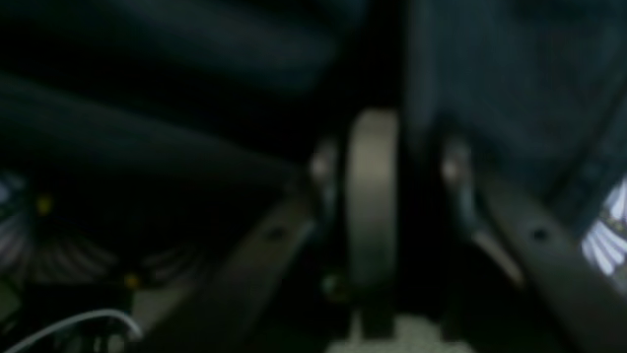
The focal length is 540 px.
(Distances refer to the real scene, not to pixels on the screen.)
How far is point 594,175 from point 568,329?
0.08 m

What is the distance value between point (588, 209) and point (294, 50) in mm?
83

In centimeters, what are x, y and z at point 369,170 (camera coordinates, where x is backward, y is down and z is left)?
(-9.5, -0.1, -1.0)

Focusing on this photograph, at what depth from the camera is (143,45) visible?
12.2cm

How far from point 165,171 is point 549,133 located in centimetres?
9.0

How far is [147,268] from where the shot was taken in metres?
0.13

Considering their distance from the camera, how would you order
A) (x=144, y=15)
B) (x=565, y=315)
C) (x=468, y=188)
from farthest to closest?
(x=144, y=15) → (x=468, y=188) → (x=565, y=315)

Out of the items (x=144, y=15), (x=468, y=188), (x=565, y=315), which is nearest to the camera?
(x=565, y=315)

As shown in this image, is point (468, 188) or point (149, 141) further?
point (149, 141)

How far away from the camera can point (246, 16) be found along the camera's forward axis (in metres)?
0.13

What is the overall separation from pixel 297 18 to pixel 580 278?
86mm

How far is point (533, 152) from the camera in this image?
0.12 m

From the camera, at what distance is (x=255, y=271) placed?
0.256 ft

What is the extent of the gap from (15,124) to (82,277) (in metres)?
0.04

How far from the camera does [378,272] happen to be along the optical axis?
96 mm

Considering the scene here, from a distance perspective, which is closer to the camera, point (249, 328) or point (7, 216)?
point (249, 328)

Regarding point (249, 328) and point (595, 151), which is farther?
point (595, 151)

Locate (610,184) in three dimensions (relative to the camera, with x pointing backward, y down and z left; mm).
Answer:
(-129, 2, -77)

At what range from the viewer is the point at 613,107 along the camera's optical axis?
12.7cm

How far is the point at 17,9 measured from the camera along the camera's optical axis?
124 millimetres

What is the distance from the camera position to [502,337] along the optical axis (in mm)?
76

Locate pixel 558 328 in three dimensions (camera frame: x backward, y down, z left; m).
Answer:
(-0.059, 0.018, -0.029)
